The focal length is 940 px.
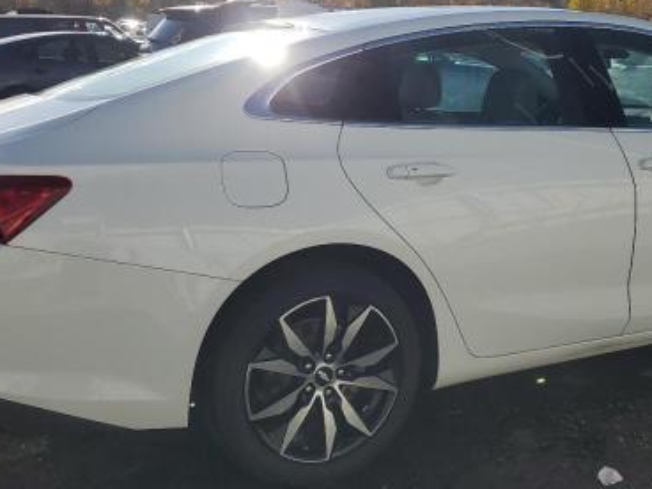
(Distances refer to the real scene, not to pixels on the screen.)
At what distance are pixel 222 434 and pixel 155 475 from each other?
0.45 meters

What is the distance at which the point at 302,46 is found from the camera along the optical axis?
129 inches

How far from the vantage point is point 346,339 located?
314 centimetres

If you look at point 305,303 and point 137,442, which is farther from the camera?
point 137,442

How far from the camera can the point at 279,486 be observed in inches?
126

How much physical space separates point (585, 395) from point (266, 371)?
5.34ft

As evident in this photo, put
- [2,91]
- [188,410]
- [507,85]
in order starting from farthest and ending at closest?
1. [2,91]
2. [507,85]
3. [188,410]

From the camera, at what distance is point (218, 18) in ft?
49.5

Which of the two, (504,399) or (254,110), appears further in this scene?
(504,399)

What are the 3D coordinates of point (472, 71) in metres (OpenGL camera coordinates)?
(0.56, 0.66, -3.55)

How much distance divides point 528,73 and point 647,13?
66173 millimetres

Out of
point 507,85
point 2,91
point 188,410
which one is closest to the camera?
point 188,410

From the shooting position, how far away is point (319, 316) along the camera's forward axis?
3.09 meters

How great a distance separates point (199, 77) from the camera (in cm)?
313

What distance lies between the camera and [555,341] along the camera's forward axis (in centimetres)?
352

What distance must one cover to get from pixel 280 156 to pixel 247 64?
0.39 metres

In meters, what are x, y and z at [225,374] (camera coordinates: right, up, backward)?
(-0.31, -0.41, -2.98)

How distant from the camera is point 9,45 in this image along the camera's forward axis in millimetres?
12627

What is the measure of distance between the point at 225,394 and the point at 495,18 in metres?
1.77

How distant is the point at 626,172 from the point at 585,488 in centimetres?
119

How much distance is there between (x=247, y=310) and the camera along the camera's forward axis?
297 cm

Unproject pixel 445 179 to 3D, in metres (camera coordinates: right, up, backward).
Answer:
(0.41, 0.22, -3.19)
